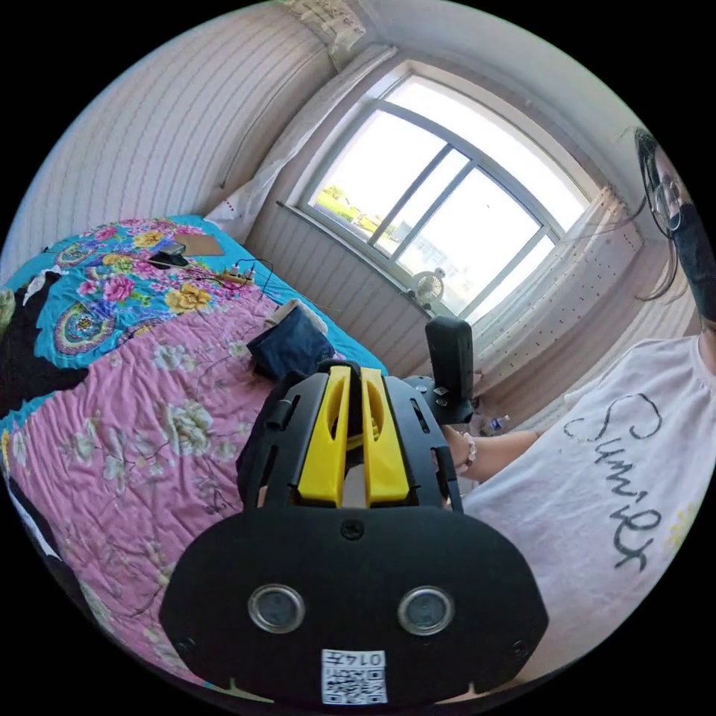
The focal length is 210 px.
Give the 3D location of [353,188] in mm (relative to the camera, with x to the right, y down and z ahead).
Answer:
(-92, -1774, 1669)

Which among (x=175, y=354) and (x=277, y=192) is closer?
(x=175, y=354)

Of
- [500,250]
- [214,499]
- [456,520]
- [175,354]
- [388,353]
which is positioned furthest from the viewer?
[388,353]

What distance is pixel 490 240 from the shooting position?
1441 mm

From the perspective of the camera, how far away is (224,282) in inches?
42.70

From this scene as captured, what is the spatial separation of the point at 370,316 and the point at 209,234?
167.9 centimetres

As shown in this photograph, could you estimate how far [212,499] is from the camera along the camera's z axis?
445mm

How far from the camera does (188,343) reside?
0.69m

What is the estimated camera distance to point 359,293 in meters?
1.94

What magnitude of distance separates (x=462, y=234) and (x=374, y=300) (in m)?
1.03

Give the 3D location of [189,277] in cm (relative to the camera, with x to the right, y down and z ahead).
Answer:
(-100.7, -50.6, 91.0)

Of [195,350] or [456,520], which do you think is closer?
[456,520]

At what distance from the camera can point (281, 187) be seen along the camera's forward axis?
1.63 meters

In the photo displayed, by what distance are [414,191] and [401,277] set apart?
847 mm

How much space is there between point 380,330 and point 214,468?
1.78 metres

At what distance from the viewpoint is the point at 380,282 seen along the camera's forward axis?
1829 mm

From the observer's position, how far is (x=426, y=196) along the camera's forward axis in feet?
4.81

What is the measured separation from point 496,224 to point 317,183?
6.003 feet

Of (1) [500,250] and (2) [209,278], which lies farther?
(1) [500,250]

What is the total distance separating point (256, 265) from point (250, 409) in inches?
46.06

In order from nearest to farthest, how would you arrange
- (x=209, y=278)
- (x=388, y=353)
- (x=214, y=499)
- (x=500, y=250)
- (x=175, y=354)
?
1. (x=214, y=499)
2. (x=175, y=354)
3. (x=209, y=278)
4. (x=500, y=250)
5. (x=388, y=353)

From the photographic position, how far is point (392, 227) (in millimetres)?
1735

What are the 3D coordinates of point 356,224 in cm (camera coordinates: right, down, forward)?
(-5.5, -142.4, 185.0)
